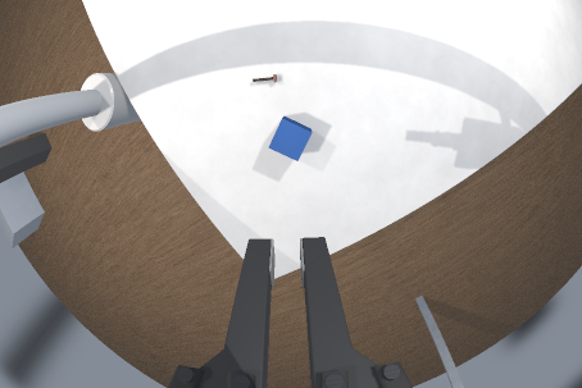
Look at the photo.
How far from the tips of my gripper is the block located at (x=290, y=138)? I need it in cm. About 16.8 cm from the block located at (x=290, y=138).
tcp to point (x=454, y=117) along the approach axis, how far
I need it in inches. Still 7.7 in.
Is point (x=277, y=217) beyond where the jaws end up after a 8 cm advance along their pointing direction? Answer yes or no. yes
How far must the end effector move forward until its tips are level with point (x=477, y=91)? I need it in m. Roughly 0.200 m ahead of the tips.
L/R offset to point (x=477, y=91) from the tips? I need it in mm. 274 mm right or so.
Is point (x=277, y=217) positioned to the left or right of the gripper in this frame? From what I can see, left.
